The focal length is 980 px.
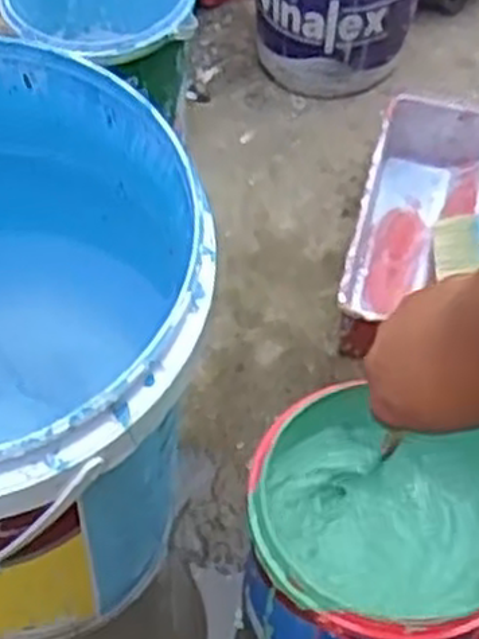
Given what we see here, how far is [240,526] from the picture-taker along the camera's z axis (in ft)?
2.775

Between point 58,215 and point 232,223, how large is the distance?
1.104 ft

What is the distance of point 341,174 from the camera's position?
3.578 ft

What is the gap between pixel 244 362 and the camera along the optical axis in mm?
938

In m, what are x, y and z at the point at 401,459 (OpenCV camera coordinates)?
(0.116, 0.103, 0.728)

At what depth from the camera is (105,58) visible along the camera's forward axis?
3.046 feet

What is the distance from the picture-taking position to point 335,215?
105.3 centimetres

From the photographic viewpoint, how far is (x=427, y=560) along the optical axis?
0.700 m

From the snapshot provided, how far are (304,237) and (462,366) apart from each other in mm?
541

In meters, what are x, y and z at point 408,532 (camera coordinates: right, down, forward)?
(0.120, 0.153, 0.711)

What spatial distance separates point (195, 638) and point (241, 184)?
0.487 m

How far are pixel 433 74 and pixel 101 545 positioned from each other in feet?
2.258

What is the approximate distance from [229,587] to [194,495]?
8.5cm

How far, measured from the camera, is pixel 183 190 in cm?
59.3

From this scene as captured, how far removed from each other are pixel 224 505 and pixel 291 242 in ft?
0.998

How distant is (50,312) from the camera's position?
2.515 ft

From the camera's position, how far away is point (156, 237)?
66.1cm

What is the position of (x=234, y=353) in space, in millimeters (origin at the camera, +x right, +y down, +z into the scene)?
(-6, 33, 943)
